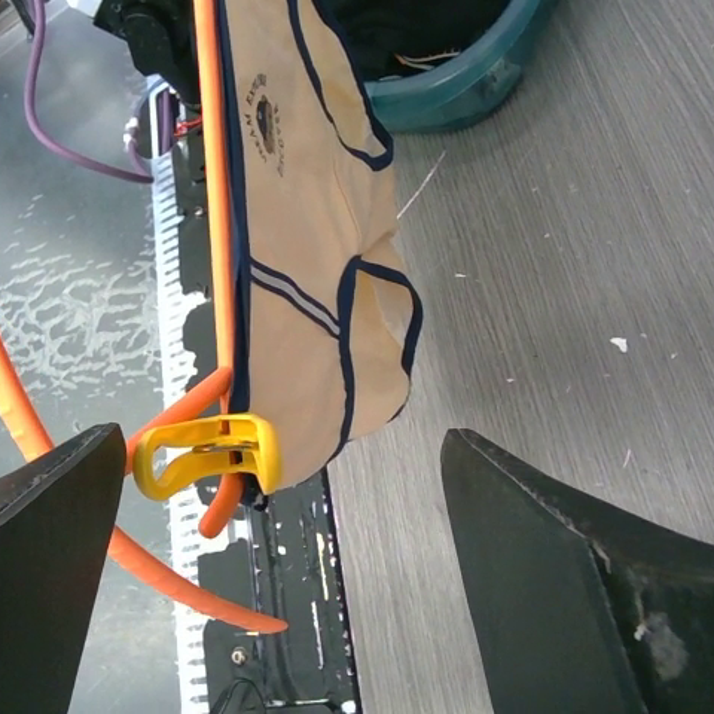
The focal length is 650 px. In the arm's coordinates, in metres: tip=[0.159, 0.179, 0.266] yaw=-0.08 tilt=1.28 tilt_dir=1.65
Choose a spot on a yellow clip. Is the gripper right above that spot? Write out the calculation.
Yellow clip: pixel (231, 442)
Where the gripper would land: (493, 541)
Gap right in the image: about -0.020 m
Gap up in the image: about 0.005 m
Image right, in the arm's axes = (cos(yaw), sin(yaw)) = (cos(-0.08), sin(-0.08)) = (0.997, -0.080)
Image up, in the arm's axes = (-sin(yaw), cos(yaw)) = (0.080, 0.997)
Move = gap right * image right + gap up * image up = -0.020 * (0.997, -0.080) + 0.005 * (0.080, 0.997) = (-0.020, 0.007) m
New position = tip + move = (0.159, 0.179) + (-0.020, 0.007) = (0.139, 0.186) m
Length of the move = sqrt((-0.020)^2 + 0.007^2) = 0.021 m
Lined up (within 0.02 m)? 0.021 >= 0.02, so no
